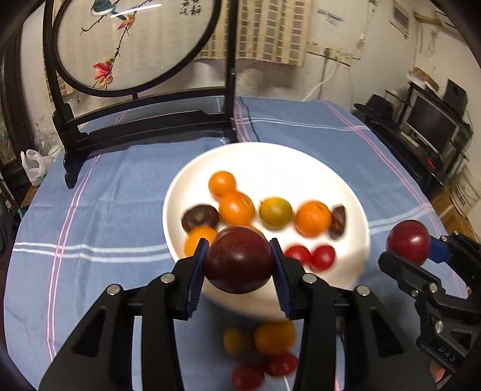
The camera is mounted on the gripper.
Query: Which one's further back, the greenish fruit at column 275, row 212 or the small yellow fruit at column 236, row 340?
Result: The greenish fruit
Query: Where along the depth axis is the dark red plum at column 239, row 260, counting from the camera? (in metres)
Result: About 0.088 m
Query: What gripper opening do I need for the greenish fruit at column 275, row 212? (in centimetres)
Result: About 3.8 cm
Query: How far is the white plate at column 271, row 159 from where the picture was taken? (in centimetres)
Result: About 28.7 cm
